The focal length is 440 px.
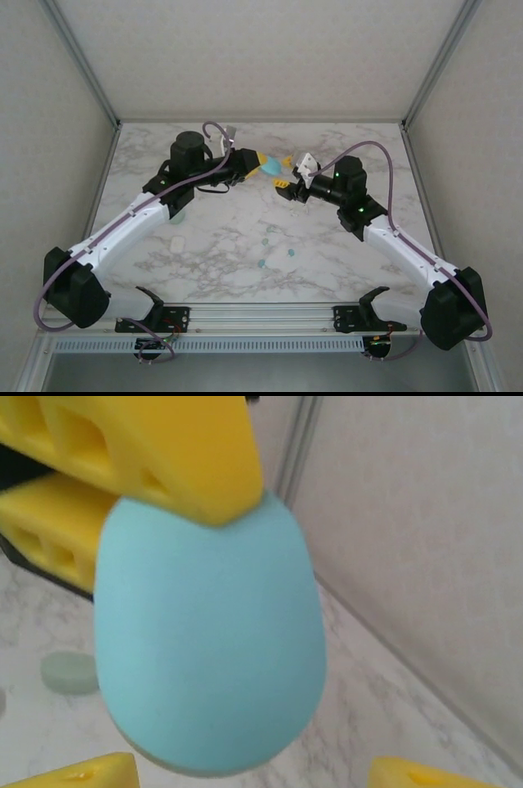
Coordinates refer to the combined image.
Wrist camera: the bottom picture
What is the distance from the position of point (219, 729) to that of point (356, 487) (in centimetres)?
70.1

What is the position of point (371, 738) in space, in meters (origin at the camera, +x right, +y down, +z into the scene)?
(0.124, 0.165, 0.495)

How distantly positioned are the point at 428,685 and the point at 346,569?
24.9cm

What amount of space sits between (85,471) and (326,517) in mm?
740

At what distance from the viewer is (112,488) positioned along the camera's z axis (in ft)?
0.28

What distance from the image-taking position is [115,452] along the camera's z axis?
0.08 meters

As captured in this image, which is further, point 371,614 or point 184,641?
point 371,614

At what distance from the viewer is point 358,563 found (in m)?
0.74

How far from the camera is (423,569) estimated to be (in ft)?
2.06

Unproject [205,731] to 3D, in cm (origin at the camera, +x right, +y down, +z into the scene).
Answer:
(-1.0, 2.4, 7.4)

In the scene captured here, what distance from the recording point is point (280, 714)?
0.263ft

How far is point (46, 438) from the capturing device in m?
0.09

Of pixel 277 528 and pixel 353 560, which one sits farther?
pixel 353 560

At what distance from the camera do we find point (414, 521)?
24.89 inches

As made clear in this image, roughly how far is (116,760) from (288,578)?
48 mm

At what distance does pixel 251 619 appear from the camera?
0.08m
